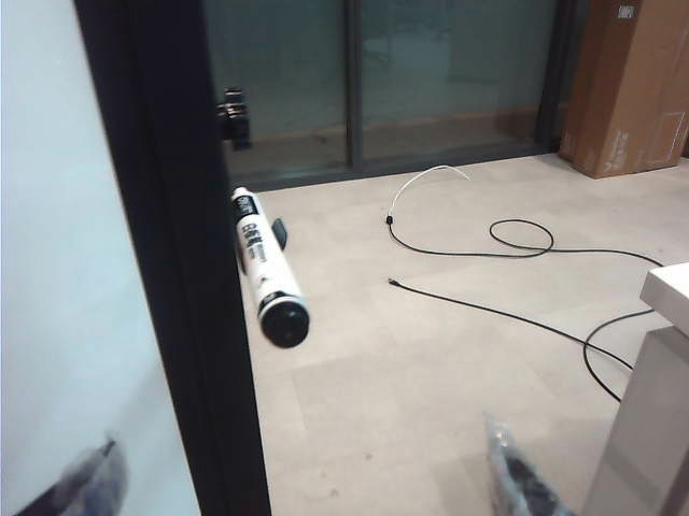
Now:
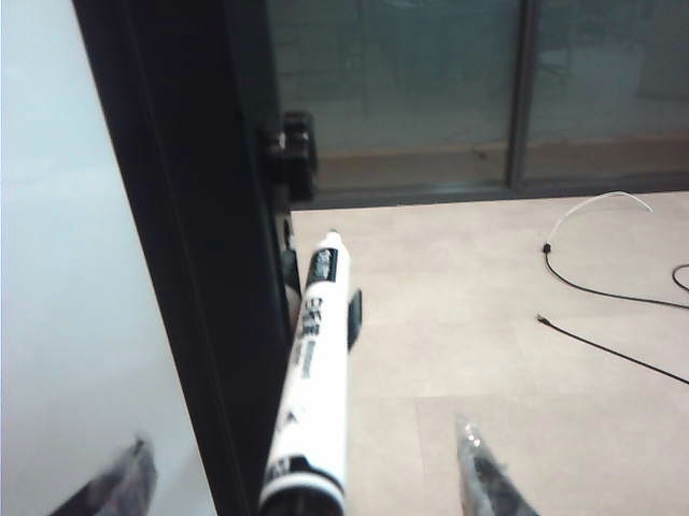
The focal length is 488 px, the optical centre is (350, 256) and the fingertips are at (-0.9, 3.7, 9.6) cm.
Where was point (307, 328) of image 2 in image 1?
[251, 240]
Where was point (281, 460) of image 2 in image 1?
[268, 295]
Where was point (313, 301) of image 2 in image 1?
[249, 225]
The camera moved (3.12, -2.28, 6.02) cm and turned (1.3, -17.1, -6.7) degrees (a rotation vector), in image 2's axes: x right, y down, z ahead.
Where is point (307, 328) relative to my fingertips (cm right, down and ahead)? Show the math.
Same point in image 1: (251, 240)
Lens distortion: small
With the camera's turn undone = (251, 240) rotated by (-1.3, 17.1, 6.7) degrees = (400, 249)
Parallax in x = 400 − 307 = 93 px
Pixels from centre = 400 − 350 = 50 px
Depth = (focal length × move right − pixels from centre × move ahead) ÷ parallax = (488 × 3.12 − 50 × 6.02) ÷ 93 = (1522.56 − 301) ÷ 93 = 1221.56 ÷ 93 = 13.1 cm
Right of the camera = (x − centre x) × depth ÷ focal length = (307 − 350) × 13.1 ÷ 488 = -1.2 cm
Down from the camera = (y − centre y) × depth ÷ focal length = (328 − 256) × 13.1 ÷ 488 = 1.9 cm
From the fingertips = (right, down, depth) − fingertips = (-1.2, 1.9, 13.1) − (-0.9, 3.7, 9.6) = (-0.3, -1.8, 3.5) cm
Would closing now pinch that exact spot? no
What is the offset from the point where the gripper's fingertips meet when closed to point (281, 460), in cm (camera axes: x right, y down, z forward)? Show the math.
Same point in image 1: (268, 295)
Lens distortion: small
With the camera's turn undone = (268, 295) rotated by (-1.3, 17.1, 6.7) degrees = (410, 305)
Parallax in y = 305 − 460 = -155 px
Pixels from centre = 305 − 256 = 49 px
Depth = (focal length × move down − pixels from centre × move ahead) ÷ parallax = (488 × (-2.28) − 49 × 6.02) ÷ (-155) = (-1112.64 − 294.98) ÷ (-155) = -1407.62 ÷ (-155) = 9.1 cm
Right of the camera = (x − centre x) × depth ÷ focal length = (281 − 350) × 9.1 ÷ 488 = -1.3 cm
Down from the camera = (y − centre y) × depth ÷ focal length = (460 − 256) × 9.1 ÷ 488 = 3.8 cm
From the fingertips = (right, down, depth) − fingertips = (-1.3, 3.8, 9.1) − (-0.9, 3.7, 9.6) = (-0.4, 0.1, -0.5) cm
Would closing now pinch that exact spot? yes
